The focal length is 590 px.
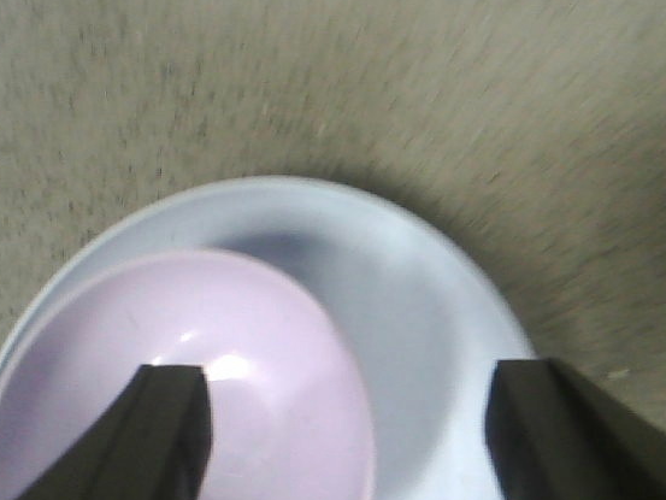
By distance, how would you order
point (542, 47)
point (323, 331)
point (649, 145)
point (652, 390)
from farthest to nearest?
point (542, 47), point (649, 145), point (652, 390), point (323, 331)

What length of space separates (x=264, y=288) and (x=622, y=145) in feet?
0.590

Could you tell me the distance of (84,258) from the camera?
0.264m

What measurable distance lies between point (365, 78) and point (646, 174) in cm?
14.1

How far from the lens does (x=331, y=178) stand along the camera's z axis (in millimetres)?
292

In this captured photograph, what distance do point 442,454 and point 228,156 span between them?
0.174 m

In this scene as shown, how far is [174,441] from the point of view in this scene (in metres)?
0.088

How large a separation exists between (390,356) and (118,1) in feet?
0.822

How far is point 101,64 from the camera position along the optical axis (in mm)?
328

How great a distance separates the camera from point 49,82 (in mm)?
329

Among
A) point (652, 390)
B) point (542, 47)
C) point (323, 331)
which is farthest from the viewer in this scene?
point (542, 47)

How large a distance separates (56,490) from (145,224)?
197 mm

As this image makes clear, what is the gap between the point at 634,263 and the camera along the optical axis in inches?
10.30

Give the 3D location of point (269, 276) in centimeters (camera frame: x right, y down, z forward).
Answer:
(-2.5, 1.0, 23.0)

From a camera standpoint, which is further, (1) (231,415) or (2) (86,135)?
(2) (86,135)

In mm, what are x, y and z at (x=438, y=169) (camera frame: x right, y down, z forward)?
(51, -39, 286)

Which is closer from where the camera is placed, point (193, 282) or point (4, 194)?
point (193, 282)

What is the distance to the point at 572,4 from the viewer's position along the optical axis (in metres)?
0.304

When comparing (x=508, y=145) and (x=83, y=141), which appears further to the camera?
(x=83, y=141)

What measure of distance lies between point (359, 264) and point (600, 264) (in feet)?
0.351

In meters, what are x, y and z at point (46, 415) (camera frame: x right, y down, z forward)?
(-0.106, 0.061, 0.227)

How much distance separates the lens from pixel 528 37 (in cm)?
30.1

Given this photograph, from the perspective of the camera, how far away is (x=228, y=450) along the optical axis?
246mm
